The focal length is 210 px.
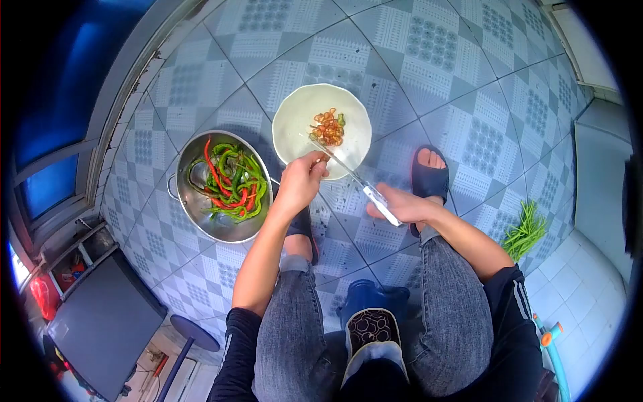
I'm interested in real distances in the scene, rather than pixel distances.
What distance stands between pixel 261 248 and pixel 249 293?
0.280 feet

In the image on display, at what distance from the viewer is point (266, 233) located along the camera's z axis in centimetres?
31.4

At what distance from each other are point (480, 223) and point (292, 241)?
56.9 centimetres

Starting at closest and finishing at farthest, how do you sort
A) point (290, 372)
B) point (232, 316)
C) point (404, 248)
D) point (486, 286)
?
point (290, 372), point (486, 286), point (232, 316), point (404, 248)

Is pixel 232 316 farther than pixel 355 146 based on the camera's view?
No

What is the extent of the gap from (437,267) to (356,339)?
21.9cm

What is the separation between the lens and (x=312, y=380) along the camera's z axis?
18.8cm

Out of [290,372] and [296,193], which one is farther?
[296,193]

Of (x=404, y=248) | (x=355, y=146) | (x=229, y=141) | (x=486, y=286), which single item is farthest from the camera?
(x=404, y=248)

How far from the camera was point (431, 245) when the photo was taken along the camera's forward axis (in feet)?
1.180

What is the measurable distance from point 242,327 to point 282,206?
217mm

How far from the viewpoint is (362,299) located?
0.598m

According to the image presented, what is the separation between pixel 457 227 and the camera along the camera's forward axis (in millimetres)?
284

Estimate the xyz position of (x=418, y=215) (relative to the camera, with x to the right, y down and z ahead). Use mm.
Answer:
(152, 14, 312)

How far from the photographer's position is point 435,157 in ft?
1.397

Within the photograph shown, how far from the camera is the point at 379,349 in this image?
31.6 cm

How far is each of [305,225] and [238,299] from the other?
0.822 feet

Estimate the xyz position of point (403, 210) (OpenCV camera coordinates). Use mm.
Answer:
(128, 6, 322)

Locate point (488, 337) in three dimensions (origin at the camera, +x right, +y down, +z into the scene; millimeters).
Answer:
(198, 159, 151)

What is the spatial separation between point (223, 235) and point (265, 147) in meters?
0.272

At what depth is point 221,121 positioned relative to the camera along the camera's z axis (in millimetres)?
467

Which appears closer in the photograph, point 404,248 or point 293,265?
point 293,265

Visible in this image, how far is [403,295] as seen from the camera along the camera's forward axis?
0.594 metres
